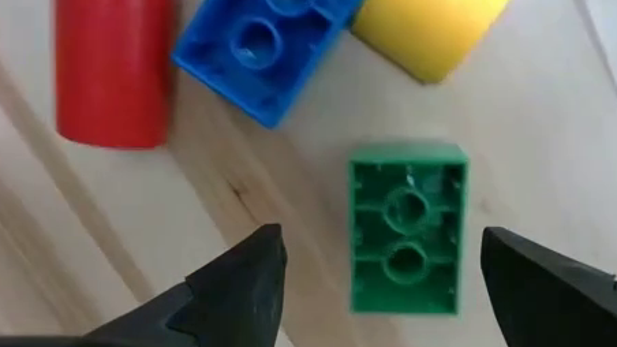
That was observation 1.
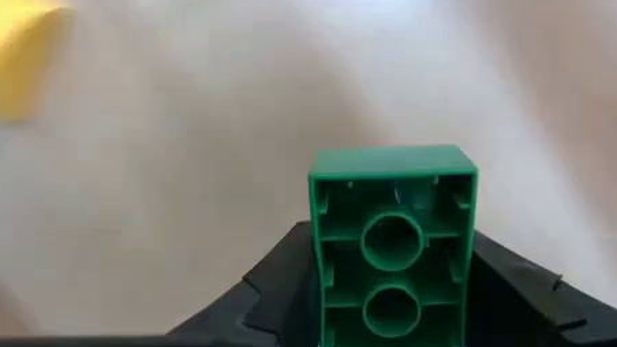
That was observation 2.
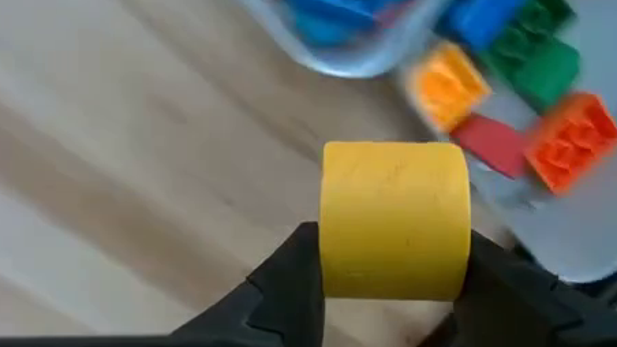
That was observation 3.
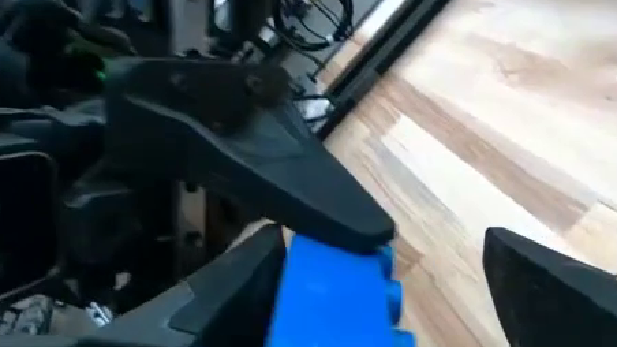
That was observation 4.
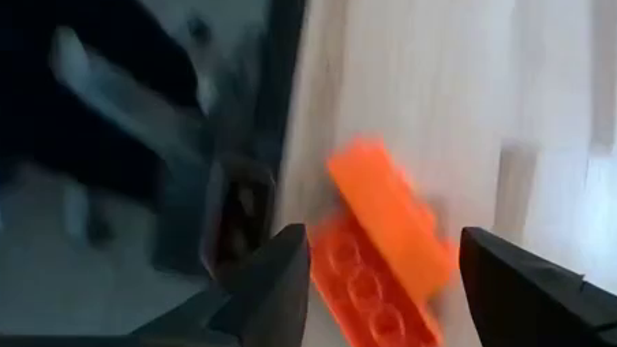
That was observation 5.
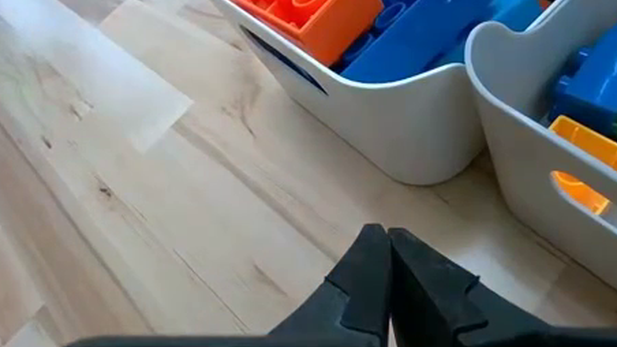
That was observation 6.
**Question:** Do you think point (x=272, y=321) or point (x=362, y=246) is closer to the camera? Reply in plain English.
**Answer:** Point (x=362, y=246), by the look of it.

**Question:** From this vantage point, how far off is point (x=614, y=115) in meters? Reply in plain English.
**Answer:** About 0.150m from the camera.

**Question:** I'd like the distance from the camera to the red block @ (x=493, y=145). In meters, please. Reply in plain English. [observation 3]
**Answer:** That's 0.213m.

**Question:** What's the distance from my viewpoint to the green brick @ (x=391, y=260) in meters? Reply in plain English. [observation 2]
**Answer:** The camera is 0.087m from the green brick @ (x=391, y=260).

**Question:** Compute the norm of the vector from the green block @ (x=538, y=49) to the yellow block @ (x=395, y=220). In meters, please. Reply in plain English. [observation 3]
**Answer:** I'd say 0.170m.

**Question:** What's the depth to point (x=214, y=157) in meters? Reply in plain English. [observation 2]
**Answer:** Around 0.149m.

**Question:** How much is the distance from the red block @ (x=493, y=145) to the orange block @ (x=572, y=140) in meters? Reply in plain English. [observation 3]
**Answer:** It's about 0.044m.

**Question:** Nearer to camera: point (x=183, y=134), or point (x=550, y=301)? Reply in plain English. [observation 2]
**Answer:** Closer: point (x=550, y=301)

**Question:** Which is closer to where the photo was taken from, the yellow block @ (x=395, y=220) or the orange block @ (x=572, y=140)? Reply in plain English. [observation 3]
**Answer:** The yellow block is closest.

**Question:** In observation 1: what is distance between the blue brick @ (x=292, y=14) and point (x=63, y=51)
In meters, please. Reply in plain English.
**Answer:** It comes to 0.059m.

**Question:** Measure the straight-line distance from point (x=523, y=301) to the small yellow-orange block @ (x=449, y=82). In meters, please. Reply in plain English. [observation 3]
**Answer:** I'd say 0.146m.

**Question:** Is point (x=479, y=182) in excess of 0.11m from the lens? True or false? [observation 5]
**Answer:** true

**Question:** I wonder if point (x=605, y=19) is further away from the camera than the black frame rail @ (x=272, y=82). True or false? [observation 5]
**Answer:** false

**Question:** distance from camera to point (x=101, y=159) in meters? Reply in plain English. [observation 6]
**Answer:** Close to 0.281m.

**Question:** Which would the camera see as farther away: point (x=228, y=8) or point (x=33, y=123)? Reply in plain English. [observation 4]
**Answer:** Point (x=228, y=8) is the farther one.

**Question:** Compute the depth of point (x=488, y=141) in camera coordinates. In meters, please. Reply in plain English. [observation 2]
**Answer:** It's 0.145m away.

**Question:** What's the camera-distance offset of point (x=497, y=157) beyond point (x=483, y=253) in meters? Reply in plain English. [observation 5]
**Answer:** Around 0.105m, I think.

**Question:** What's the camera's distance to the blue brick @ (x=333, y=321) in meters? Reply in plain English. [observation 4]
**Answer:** Somewhere near 0.071m.

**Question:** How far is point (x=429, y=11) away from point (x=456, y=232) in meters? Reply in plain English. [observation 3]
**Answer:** Around 0.102m, point to point.

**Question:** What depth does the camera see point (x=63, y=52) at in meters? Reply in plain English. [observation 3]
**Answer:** Its depth is about 0.217m.

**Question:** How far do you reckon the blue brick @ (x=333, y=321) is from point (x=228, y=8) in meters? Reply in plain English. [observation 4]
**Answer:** About 0.128m.

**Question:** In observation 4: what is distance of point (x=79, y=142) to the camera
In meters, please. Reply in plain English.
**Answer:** That's 0.142m.

